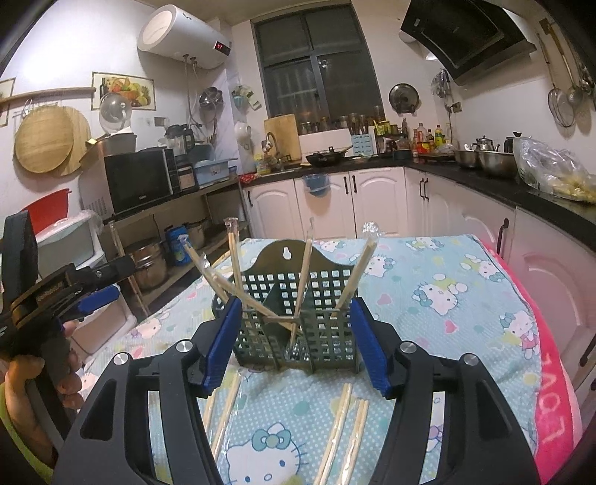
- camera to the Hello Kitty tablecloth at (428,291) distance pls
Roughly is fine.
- 373 millimetres
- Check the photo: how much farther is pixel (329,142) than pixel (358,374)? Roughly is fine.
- 1740 millimetres
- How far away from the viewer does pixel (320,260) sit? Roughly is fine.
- 292 millimetres
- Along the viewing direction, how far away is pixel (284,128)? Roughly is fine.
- 1992 millimetres
